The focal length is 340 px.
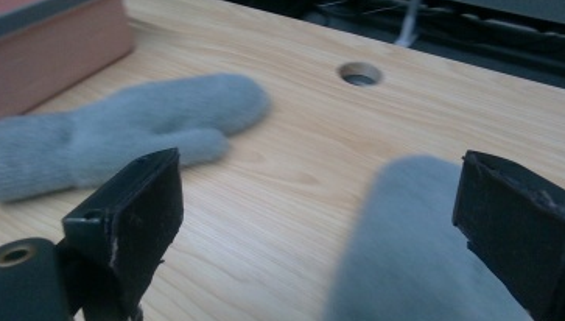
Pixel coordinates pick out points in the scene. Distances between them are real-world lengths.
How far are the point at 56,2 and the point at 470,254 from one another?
0.383m

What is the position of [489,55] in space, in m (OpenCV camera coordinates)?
(0.978, -0.497, 1.572)

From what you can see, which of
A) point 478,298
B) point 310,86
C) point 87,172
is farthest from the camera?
point 310,86

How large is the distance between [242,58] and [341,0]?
1.731m

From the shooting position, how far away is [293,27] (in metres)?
0.457

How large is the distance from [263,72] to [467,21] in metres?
1.858

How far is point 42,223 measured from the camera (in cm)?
24.0

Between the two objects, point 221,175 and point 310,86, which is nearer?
point 221,175

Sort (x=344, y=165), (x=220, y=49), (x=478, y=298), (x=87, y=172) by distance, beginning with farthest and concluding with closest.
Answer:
(x=220, y=49) → (x=344, y=165) → (x=87, y=172) → (x=478, y=298)

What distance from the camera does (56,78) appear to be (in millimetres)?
332

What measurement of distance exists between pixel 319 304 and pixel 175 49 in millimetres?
341

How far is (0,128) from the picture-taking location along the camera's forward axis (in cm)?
25.3

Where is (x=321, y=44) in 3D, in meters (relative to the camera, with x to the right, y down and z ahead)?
(0.049, -0.147, 0.425)

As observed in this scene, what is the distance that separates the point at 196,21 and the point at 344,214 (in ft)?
1.179

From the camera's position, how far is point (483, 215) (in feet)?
0.268

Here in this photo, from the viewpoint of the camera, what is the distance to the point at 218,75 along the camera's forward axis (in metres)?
0.317

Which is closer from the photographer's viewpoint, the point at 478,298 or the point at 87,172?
the point at 478,298

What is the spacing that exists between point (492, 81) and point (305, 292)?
0.319 m

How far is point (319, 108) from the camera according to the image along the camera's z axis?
0.334 metres

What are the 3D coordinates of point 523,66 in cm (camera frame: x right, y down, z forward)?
(109.5, -42.8, 150.8)

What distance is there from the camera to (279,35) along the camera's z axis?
44.2 centimetres

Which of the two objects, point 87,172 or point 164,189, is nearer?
point 164,189

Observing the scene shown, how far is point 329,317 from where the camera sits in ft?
0.634
